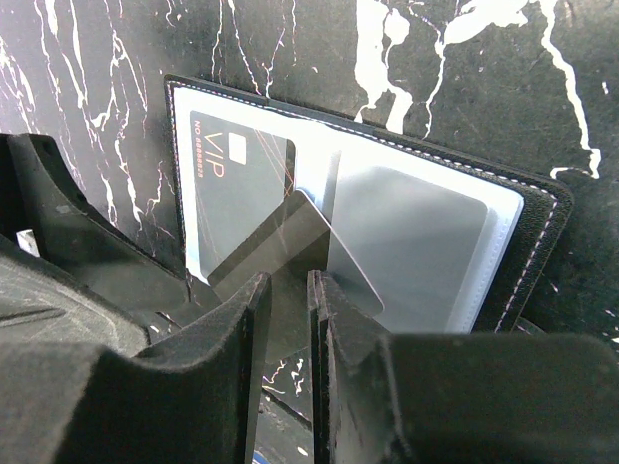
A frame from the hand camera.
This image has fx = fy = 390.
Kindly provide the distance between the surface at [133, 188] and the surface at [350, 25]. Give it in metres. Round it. 0.18
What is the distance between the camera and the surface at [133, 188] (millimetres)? 241
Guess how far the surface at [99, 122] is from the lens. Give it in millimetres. 240
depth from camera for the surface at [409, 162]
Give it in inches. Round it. 4
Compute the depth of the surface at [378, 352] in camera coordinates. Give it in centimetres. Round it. 4
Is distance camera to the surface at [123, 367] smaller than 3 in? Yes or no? yes
